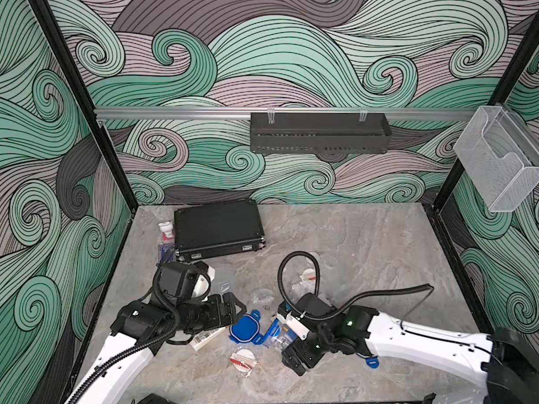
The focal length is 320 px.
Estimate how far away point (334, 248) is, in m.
1.11
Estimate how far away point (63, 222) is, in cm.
86.8
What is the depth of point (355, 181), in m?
1.20
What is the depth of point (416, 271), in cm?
104.9
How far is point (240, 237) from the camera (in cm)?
105.2
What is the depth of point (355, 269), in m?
1.06
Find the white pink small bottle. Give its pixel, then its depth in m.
(168, 238), 1.108 m
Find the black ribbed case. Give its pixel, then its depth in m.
(224, 228), 1.080 m
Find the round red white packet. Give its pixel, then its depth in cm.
(243, 360), 86.0 cm
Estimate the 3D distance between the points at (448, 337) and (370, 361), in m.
0.42
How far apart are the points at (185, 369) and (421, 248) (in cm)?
85.2
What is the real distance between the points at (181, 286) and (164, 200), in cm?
77.1
